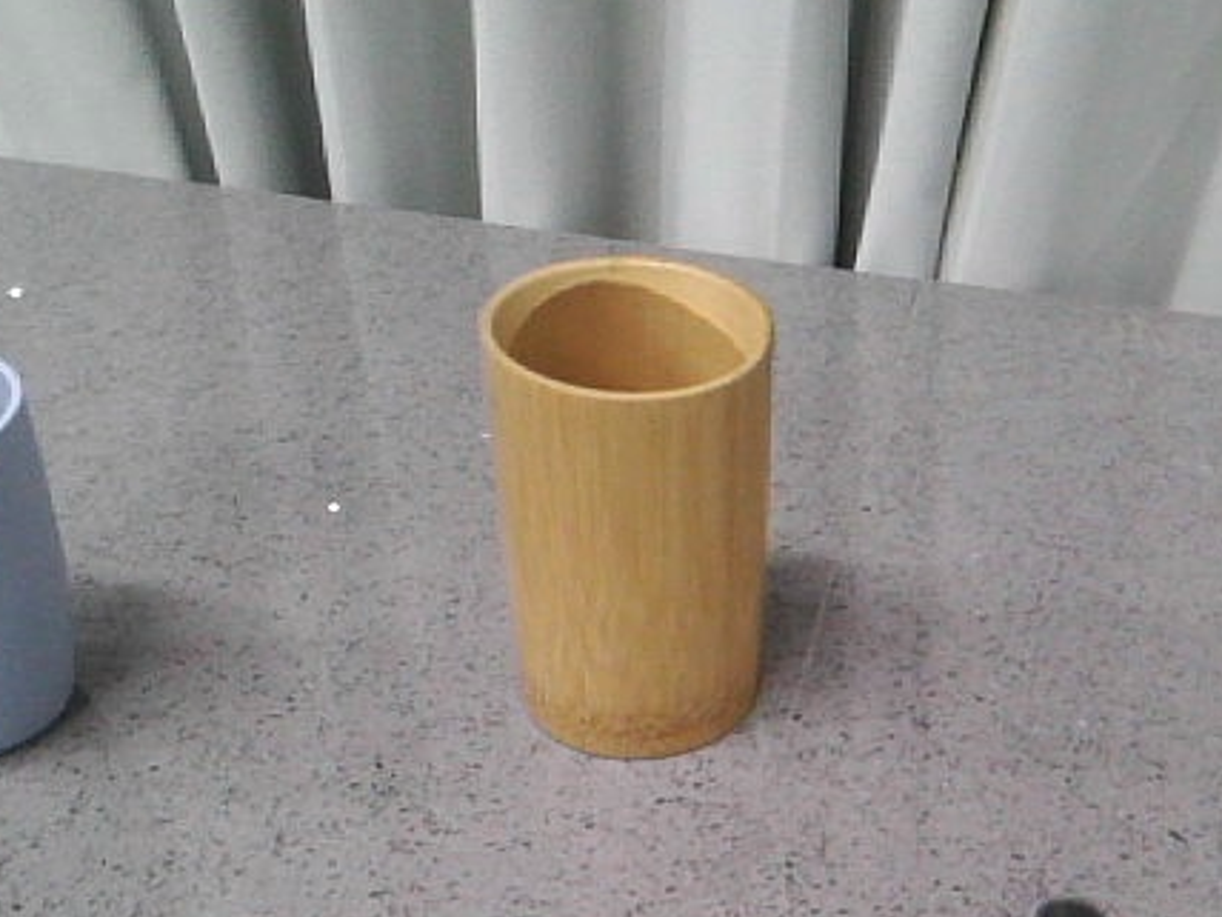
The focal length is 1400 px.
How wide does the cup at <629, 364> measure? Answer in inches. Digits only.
2.9

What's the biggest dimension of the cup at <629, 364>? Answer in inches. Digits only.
5.8

